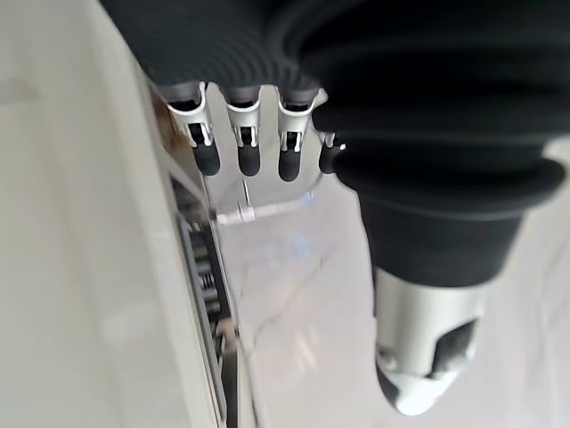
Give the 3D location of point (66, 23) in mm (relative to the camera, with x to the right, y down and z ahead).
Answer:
(-161, -148, 200)

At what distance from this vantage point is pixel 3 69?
192mm

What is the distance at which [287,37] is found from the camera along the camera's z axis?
0.061m

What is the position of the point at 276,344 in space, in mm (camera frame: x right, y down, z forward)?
(-34, 327, 779)

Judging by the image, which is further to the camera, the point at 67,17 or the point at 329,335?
the point at 329,335

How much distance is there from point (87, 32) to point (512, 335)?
115.6cm

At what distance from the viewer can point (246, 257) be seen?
0.770 metres

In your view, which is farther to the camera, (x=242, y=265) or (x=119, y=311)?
(x=242, y=265)

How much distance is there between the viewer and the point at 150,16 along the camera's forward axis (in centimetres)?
6.4

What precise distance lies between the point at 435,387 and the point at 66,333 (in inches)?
9.11

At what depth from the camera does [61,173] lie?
0.200 metres

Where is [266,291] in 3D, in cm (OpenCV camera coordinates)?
(-6.2, 17.6, 77.7)

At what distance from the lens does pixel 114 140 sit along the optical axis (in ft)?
0.681

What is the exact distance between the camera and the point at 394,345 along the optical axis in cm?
7.9

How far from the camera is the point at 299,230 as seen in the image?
0.797 meters

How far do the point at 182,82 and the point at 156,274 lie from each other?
0.158 meters

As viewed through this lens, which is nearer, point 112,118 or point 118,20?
point 118,20

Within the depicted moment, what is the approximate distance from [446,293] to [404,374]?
25 mm

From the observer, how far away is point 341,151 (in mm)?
67

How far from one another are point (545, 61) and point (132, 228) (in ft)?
0.753

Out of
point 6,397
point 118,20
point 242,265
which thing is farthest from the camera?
point 242,265

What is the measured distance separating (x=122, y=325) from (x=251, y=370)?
646 millimetres

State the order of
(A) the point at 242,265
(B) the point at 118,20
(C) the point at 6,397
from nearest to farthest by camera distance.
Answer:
(B) the point at 118,20 < (C) the point at 6,397 < (A) the point at 242,265
